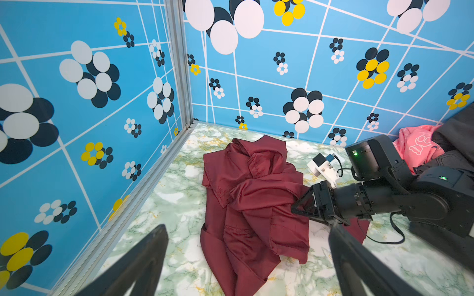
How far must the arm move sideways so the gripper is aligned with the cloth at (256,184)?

0.03 meters right to line up with the cloth at (256,184).

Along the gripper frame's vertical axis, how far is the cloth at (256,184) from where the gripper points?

The gripper's vertical error to the cloth at (256,184), expressed in its own frame, is 0.17 meters down.

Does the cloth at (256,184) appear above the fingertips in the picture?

Yes.

